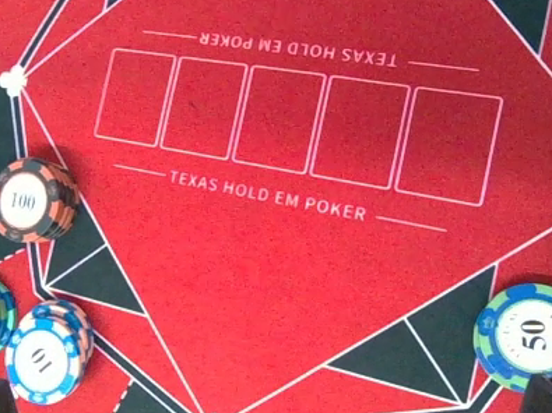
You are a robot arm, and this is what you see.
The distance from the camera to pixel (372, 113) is 0.238 m.
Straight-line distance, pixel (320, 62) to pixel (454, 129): 0.066 m.
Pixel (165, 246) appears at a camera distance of 0.257 m.
